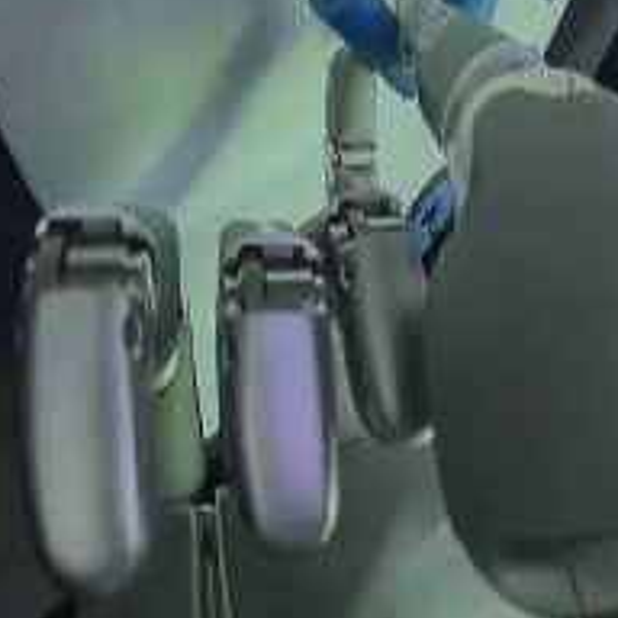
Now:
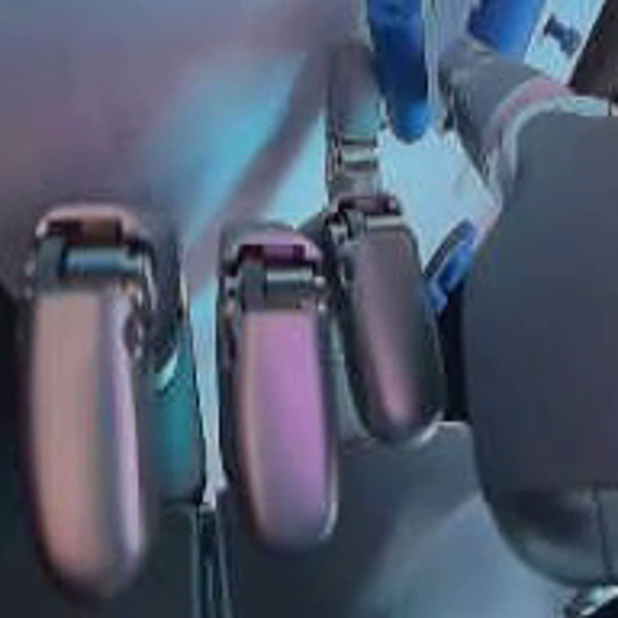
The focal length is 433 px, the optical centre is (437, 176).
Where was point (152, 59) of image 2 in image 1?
out of view
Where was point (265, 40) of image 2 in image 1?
out of view
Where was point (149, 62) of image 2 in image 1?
out of view
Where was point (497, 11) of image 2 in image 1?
out of view
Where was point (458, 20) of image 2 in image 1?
out of view
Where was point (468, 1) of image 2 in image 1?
out of view
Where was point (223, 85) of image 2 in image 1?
out of view
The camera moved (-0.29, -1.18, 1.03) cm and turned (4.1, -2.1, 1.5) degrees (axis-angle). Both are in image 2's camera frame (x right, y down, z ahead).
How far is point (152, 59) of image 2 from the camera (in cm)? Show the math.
Match in image 1: out of view, so can't triangulate
Depth by eye ≈ 8.4 cm
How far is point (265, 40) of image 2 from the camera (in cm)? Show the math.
Match in image 1: out of view, so can't triangulate
Depth by eye ≈ 10.7 cm
